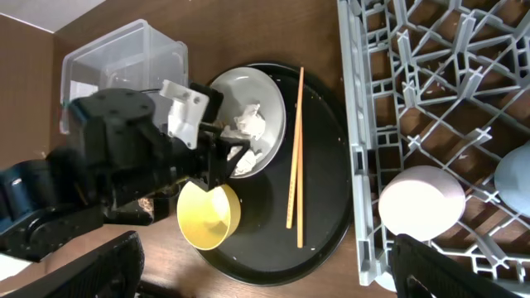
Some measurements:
* **the dishwasher rack located at (431, 99) lateral displacement from the jaws (millimetres):** right: 196
* **the dishwasher rack located at (431, 99) ahead of fingertips along the tool axis (millimetres):** 238
